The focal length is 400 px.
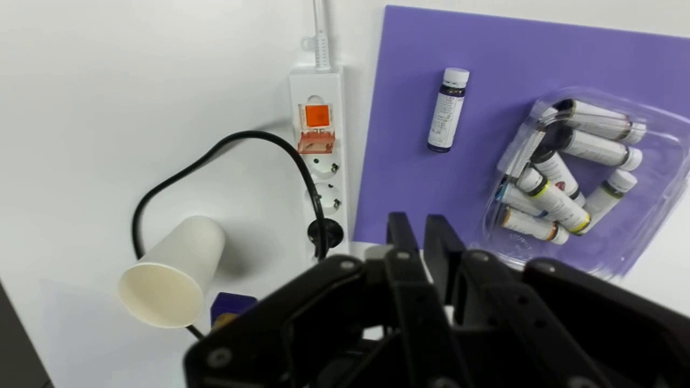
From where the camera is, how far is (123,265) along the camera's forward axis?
0.526 m

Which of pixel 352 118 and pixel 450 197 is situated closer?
pixel 352 118

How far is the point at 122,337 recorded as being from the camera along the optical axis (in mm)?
597

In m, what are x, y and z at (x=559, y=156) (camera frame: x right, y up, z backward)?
(0.215, 0.041, -0.402)

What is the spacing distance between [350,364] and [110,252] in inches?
19.90

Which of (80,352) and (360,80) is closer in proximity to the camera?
(360,80)

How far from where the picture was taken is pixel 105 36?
1.248 feet

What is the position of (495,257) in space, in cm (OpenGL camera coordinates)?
(4.8, -2.0, -13.0)

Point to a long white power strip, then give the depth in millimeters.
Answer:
(329,86), 353 millimeters

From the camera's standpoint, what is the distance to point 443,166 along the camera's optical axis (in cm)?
42.4

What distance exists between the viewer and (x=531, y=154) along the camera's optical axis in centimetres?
38.1

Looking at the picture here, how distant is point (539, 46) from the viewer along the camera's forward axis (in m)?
0.358

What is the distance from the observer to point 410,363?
0.243 ft

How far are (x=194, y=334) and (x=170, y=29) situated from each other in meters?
0.421

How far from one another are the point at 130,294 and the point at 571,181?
47.6 cm

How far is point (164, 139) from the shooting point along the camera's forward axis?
430 millimetres

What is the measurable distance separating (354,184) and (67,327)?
500 millimetres

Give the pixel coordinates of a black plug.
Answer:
[325,233]

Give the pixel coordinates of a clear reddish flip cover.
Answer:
(316,143)

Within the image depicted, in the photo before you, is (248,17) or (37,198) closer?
(248,17)

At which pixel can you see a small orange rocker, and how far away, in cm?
(317,116), 36.7 cm
